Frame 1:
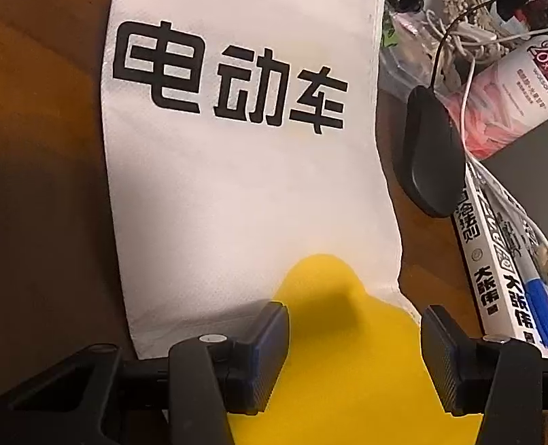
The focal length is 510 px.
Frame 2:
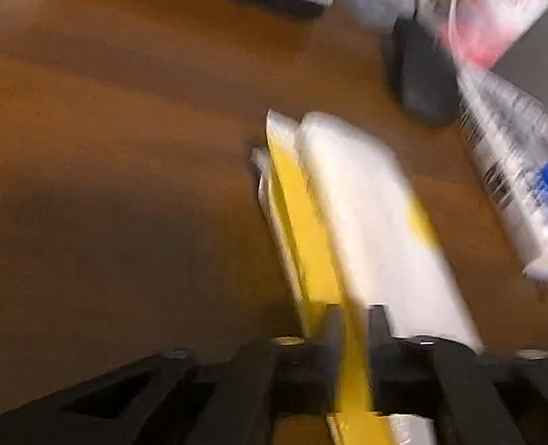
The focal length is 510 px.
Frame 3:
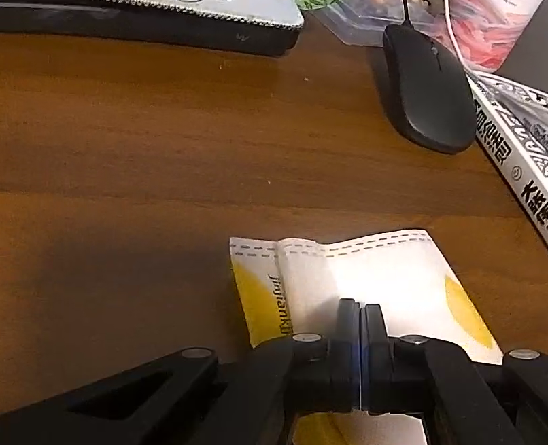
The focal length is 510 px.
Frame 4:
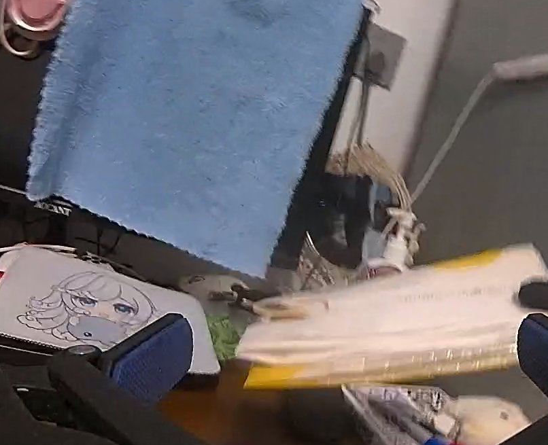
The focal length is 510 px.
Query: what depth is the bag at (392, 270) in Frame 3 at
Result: It's about 0.169 metres away.
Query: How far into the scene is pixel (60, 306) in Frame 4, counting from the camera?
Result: 0.433 metres.
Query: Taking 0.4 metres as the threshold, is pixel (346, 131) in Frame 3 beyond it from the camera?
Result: Nope.
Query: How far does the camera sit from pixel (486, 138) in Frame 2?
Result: That's 0.325 metres.
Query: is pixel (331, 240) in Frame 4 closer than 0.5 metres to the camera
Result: Nope.
